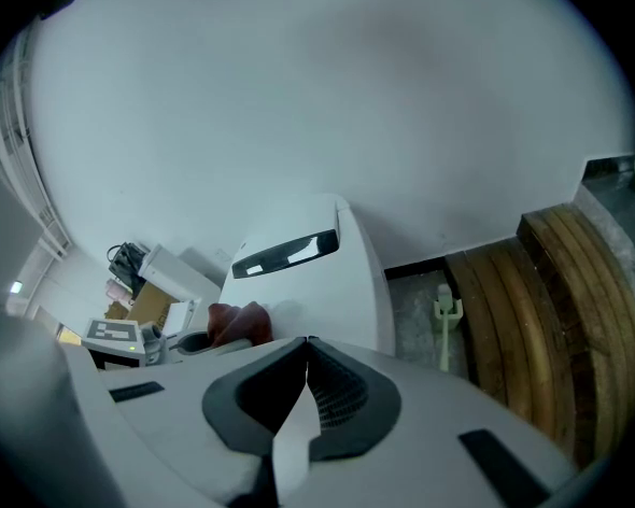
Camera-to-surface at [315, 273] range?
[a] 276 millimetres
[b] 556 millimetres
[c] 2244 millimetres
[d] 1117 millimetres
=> a
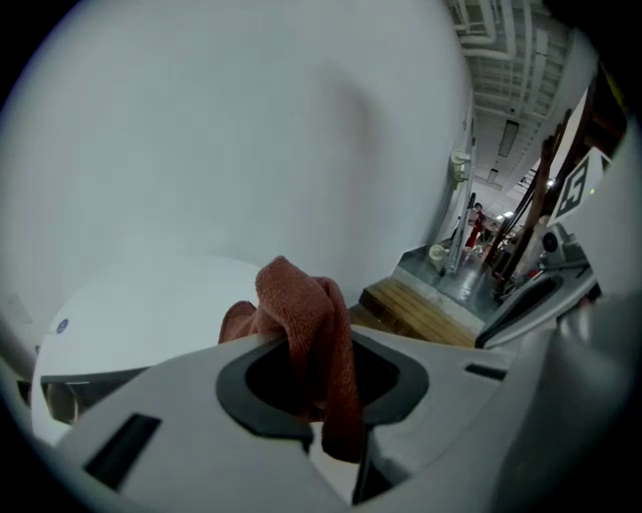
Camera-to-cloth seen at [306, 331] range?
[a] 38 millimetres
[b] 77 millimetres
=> b
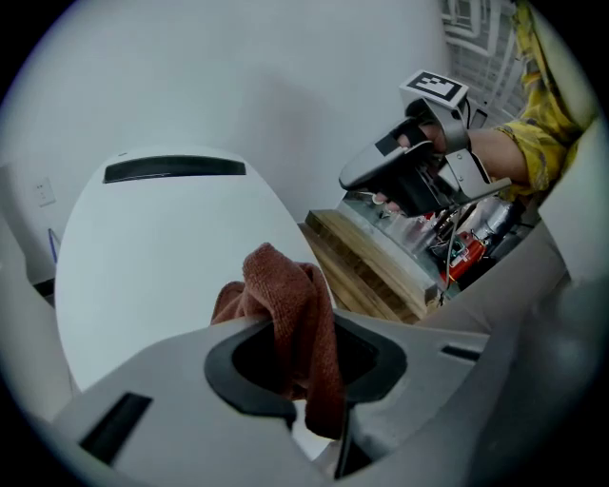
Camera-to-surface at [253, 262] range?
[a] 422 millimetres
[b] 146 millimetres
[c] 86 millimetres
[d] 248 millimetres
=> c
